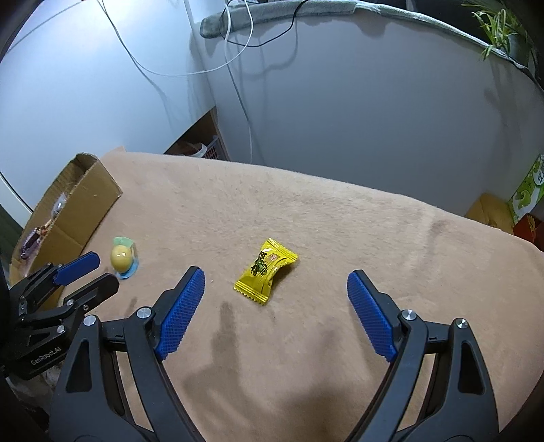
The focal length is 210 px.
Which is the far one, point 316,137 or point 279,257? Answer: point 316,137
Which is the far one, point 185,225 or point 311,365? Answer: point 185,225
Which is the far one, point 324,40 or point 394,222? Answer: point 324,40
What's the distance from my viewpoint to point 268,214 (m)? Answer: 0.178
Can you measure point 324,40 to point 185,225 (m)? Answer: 0.488
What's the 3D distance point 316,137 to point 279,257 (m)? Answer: 0.531
